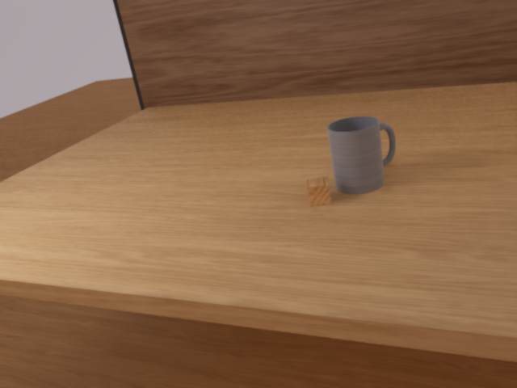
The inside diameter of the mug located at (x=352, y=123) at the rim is 2.8 inches.
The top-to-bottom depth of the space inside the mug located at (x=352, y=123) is 3.5 inches.
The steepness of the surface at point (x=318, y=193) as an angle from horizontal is 90°.
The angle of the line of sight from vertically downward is 68°.
